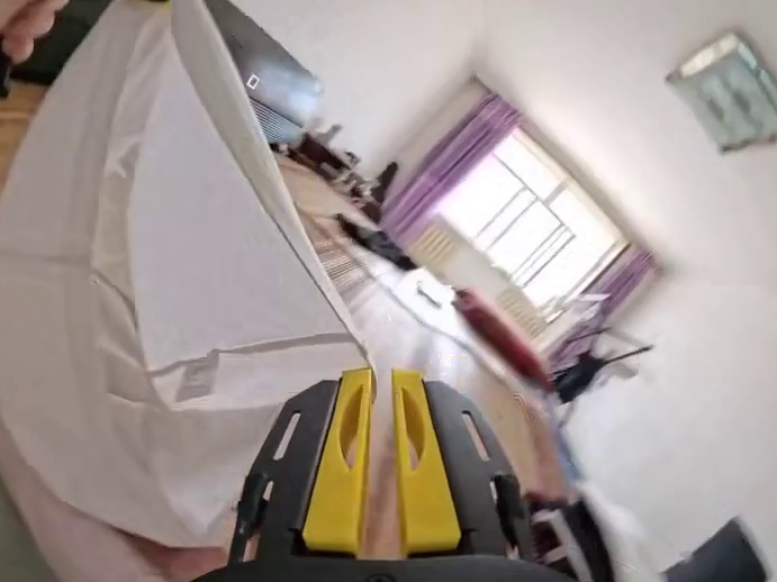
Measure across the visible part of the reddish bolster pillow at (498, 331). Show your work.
Physical size ≈ 82.7 cm
Edge pixels: (457, 291), (553, 384)
Apparent size = √((553 - 457)² + (384 - 291)²) = 134 px
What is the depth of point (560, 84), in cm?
274.2
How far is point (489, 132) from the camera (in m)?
4.053
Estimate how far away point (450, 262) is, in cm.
486.4
